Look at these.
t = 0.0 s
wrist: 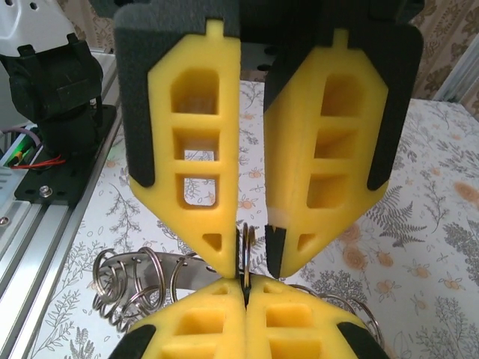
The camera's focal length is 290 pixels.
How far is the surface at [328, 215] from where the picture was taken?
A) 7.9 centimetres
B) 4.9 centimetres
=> A) 7.9 centimetres
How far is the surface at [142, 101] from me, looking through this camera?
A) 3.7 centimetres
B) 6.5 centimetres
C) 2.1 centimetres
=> B) 6.5 centimetres
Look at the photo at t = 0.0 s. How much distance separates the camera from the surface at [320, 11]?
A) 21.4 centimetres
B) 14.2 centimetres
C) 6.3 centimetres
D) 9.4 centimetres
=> C) 6.3 centimetres
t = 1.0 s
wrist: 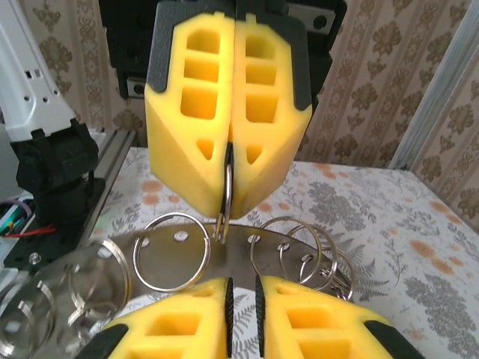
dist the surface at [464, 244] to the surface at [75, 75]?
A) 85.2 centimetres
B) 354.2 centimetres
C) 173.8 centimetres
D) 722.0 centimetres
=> A) 85.2 centimetres
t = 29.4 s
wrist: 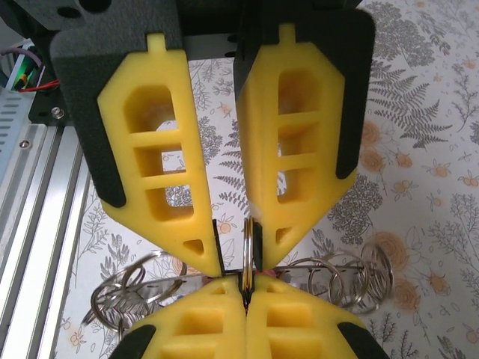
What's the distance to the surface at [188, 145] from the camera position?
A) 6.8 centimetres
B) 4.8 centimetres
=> A) 6.8 centimetres
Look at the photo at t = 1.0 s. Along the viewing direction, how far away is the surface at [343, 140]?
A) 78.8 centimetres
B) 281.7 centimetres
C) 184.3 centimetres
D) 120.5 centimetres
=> A) 78.8 centimetres
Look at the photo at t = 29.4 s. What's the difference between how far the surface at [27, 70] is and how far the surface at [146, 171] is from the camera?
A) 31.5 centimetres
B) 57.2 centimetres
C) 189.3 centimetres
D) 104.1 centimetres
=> A) 31.5 centimetres
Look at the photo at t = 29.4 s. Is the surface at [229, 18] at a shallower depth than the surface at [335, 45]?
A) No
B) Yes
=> A) No
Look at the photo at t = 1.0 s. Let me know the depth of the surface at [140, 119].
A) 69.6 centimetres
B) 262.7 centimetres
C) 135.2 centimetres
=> A) 69.6 centimetres
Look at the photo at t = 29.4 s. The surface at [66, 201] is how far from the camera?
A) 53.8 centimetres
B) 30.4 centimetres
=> B) 30.4 centimetres
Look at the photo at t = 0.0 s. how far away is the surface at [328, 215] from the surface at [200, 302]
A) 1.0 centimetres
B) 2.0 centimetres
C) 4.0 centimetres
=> C) 4.0 centimetres
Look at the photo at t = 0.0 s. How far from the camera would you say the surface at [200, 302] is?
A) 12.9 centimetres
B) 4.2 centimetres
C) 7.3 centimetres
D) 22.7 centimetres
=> C) 7.3 centimetres
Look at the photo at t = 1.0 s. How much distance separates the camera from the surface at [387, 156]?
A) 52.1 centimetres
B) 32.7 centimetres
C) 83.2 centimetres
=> C) 83.2 centimetres
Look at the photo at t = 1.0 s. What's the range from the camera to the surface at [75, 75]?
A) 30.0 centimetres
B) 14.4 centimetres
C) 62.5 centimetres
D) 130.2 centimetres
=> C) 62.5 centimetres
